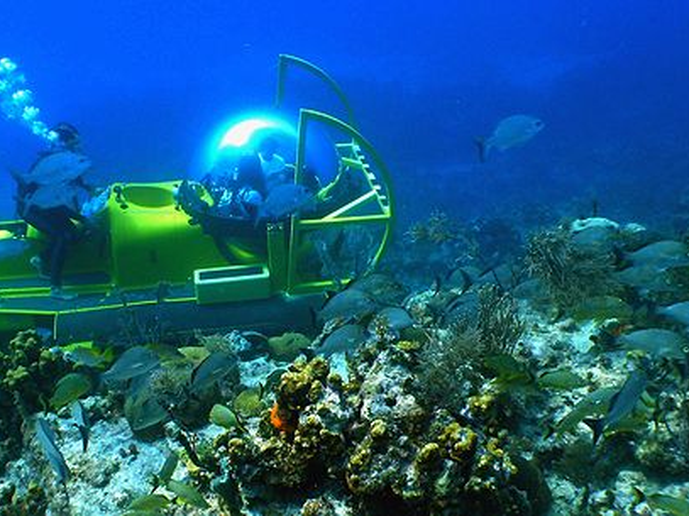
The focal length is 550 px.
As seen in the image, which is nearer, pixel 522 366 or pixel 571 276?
pixel 522 366

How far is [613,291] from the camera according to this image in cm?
632

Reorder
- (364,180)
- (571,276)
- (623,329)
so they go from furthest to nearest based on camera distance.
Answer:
(364,180)
(571,276)
(623,329)

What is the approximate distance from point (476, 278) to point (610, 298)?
1.74 meters

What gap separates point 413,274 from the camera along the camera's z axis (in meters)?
12.8

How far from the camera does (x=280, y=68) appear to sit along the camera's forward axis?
877cm

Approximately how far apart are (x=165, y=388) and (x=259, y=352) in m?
1.82

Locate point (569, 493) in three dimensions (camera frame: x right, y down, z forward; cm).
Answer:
(150, 156, 367)

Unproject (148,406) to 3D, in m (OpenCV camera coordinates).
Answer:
(-1.55, 1.18, 4.39)

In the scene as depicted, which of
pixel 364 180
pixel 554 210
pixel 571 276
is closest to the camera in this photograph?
pixel 571 276

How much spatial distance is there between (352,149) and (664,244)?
4.90 m

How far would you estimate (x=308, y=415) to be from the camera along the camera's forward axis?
10.7 ft

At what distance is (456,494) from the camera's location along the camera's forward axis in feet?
9.38

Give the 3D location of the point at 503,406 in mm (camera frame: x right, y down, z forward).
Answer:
(1177, 1100, 4077)

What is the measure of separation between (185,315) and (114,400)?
178 centimetres

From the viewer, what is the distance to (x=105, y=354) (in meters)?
5.63

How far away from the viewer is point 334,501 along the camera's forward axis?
314 cm

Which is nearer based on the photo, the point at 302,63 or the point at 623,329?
the point at 623,329

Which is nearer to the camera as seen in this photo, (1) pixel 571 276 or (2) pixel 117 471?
(2) pixel 117 471

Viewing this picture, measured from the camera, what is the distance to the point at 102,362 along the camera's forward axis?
17.5 ft

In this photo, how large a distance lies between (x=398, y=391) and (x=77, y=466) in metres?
2.90

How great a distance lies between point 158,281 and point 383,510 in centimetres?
504

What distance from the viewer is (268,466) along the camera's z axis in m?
3.27
